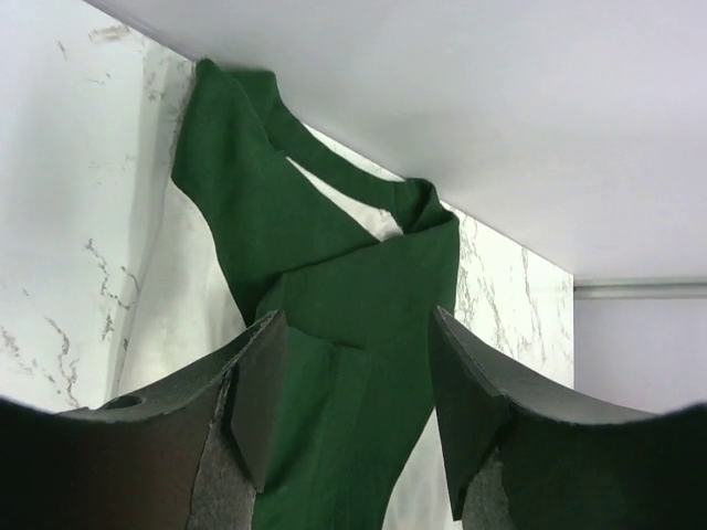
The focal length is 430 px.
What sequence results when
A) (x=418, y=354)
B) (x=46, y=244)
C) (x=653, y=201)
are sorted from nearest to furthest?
1. (x=46, y=244)
2. (x=418, y=354)
3. (x=653, y=201)

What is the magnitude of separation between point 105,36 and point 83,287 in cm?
10.6

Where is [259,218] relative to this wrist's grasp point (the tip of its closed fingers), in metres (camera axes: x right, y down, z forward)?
(-0.049, -0.043, 0.071)

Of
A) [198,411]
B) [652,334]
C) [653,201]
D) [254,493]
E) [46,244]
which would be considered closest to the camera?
[198,411]

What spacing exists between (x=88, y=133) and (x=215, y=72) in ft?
0.199

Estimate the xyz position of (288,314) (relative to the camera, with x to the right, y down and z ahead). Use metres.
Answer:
(-0.038, 0.025, 0.232)

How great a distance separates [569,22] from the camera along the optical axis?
170 millimetres

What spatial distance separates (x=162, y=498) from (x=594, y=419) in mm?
63

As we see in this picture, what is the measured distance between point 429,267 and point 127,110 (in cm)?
21.3

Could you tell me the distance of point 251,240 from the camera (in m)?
0.216

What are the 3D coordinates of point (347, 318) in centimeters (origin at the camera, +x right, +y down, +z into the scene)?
(-0.8, 3.2, 26.8)

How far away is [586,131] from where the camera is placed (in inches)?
9.86

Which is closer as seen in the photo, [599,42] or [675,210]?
[599,42]

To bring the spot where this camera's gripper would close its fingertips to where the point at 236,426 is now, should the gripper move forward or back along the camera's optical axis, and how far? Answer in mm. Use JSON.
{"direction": "back", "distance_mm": 61}

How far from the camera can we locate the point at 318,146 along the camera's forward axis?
0.865 ft

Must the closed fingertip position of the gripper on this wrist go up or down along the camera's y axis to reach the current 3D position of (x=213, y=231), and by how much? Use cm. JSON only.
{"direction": "up", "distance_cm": 3.5}

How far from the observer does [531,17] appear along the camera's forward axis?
6.65 inches

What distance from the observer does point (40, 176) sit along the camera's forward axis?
0.161 m

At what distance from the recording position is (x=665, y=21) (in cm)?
16.5

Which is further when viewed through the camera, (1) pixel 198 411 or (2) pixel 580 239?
(2) pixel 580 239

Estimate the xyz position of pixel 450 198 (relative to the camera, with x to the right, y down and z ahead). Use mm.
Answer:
(79, -60, 378)

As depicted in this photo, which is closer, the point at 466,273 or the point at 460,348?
the point at 460,348

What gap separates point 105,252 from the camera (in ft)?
0.578

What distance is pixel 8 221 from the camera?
0.501 feet

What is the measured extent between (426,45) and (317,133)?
100 mm

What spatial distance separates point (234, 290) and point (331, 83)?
0.388 ft

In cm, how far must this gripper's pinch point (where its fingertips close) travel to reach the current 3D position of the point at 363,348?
13.2
